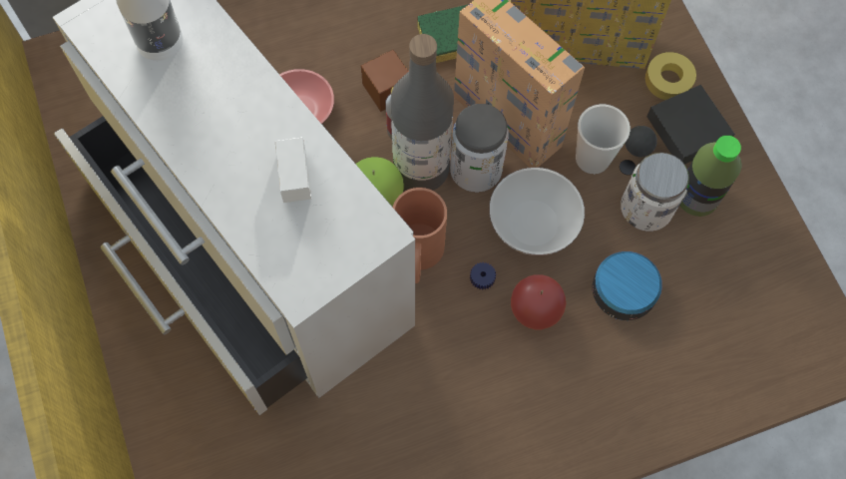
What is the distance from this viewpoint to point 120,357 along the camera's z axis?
129.9 cm

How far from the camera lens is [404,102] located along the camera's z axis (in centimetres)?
120.3

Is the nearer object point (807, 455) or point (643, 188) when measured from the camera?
point (643, 188)

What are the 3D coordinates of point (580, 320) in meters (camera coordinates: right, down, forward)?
(0.202, 0.105, 1.323)

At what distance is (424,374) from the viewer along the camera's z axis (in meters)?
1.294

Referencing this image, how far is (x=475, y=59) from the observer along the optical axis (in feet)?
4.300

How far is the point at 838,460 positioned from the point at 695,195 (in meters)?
0.803

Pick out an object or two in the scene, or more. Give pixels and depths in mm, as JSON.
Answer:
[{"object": "gear", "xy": [484, 279], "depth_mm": 1327}, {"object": "can", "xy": [627, 285], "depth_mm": 1304}]

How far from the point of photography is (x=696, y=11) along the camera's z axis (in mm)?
2223

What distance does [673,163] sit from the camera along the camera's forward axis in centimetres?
129.4

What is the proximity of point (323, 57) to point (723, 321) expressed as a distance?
2.164ft

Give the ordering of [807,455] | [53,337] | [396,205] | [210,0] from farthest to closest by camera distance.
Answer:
[807,455]
[396,205]
[210,0]
[53,337]

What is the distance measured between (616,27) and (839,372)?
20.94 inches

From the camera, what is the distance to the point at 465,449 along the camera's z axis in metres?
1.259

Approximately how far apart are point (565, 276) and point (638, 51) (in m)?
0.340

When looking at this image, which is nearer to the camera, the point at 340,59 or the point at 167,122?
the point at 167,122

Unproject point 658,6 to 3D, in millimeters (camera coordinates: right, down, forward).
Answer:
(305, -301, 1328)

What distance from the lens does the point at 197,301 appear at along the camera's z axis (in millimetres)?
1209
